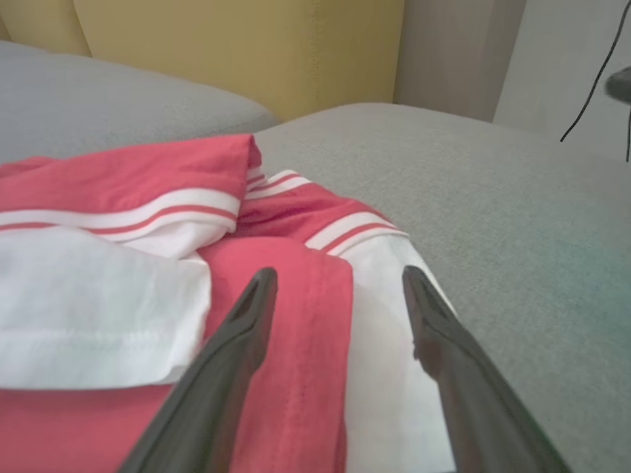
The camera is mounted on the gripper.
- the point at x=167, y=412 distance from lens (mm): 59
- direct distance the point at x=556, y=157–the point at x=389, y=153 (mm): 208
- the point at x=421, y=453 depth (from camera) (mm): 111
- the point at x=389, y=153 range from camera (mm): 353
- depth to the point at x=185, y=246 (mm): 149
- farthest of the point at x=181, y=316 and the point at x=556, y=157: point at x=556, y=157
- true distance the point at x=561, y=28 to the point at x=421, y=453 (mm): 833
